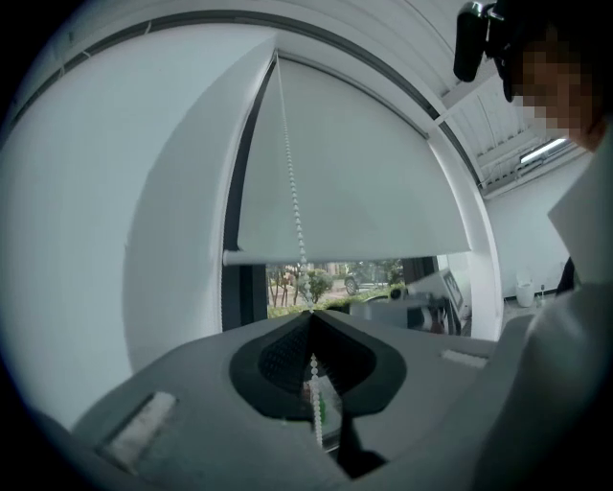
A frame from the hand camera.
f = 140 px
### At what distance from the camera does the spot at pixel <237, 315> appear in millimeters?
Around 233 mm

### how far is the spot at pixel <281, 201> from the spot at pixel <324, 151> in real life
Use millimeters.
Around 215 mm

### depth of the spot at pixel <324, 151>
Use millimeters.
Around 351 mm

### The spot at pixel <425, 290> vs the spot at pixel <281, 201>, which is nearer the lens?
The spot at pixel <425, 290>

